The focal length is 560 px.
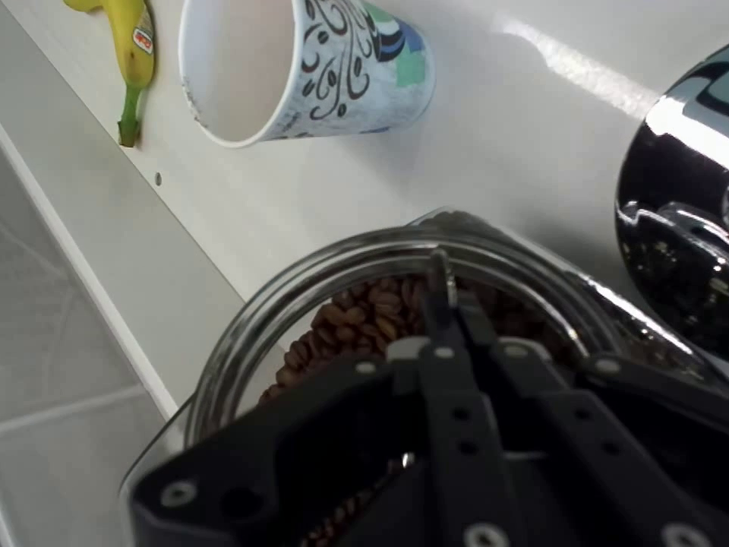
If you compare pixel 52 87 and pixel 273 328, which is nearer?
pixel 273 328

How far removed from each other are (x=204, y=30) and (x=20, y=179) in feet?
1.010

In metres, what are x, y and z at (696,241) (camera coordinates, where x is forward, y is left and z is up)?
(0.224, -0.130, 0.012)

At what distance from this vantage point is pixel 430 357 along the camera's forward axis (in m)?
0.128

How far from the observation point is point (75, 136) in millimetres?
558

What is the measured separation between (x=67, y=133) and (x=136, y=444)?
372 millimetres

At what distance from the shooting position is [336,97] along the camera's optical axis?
249 mm

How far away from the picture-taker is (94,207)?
0.479m

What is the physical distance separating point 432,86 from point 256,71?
96 mm

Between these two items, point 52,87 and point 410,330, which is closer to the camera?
point 410,330

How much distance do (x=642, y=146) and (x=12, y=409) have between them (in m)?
0.354

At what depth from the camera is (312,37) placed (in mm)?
224

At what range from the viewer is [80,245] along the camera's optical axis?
0.434 m

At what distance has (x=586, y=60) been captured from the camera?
10.12 inches

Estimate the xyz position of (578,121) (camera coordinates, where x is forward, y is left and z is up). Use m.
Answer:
(0.263, -0.099, 0.071)

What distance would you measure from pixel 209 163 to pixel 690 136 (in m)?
0.355

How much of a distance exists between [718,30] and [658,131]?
4.3 cm

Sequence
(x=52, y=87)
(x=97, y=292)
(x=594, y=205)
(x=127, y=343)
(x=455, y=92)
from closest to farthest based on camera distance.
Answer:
(x=594, y=205)
(x=455, y=92)
(x=127, y=343)
(x=97, y=292)
(x=52, y=87)

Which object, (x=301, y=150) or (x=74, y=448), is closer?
(x=74, y=448)

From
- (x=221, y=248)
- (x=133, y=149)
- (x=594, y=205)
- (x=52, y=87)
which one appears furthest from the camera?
(x=52, y=87)

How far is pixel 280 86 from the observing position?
277 mm

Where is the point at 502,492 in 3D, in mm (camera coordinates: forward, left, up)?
(77, -19, -30)

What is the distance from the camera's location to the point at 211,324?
41.9 centimetres
